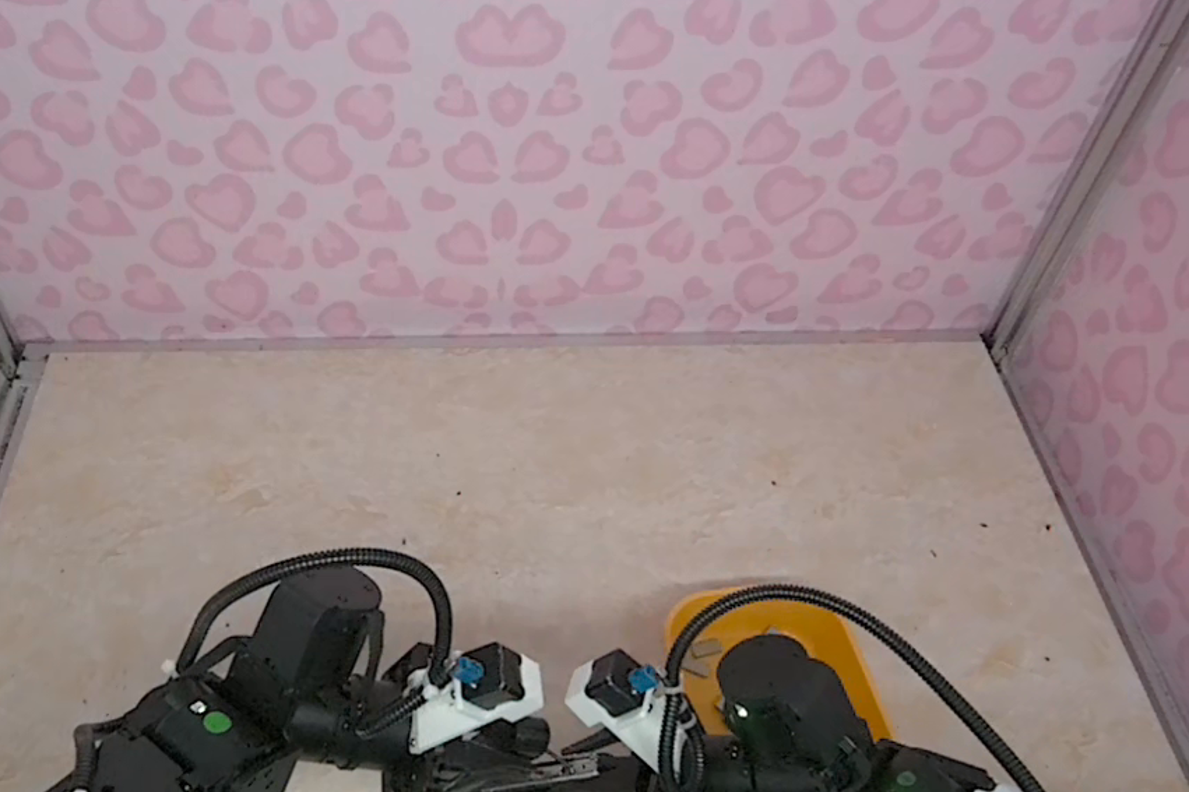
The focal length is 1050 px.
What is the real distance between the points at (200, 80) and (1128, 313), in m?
0.960
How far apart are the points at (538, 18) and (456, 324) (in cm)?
38.4
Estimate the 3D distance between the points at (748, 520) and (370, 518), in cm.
39.0
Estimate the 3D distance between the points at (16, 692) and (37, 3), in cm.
62.8
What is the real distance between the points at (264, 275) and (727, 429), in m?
0.551
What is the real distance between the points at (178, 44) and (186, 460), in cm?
42.4
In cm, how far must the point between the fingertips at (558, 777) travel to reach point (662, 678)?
15.4
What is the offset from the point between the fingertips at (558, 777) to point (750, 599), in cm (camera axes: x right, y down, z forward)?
10.9, -15.0, -11.5
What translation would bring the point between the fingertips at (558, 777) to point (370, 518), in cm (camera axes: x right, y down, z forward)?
-16.2, -16.6, 31.0
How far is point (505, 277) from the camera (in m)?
1.201
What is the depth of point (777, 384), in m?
1.201
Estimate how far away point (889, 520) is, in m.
1.076
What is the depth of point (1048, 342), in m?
1.203
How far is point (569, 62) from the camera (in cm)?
100.3
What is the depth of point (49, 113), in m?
1.040
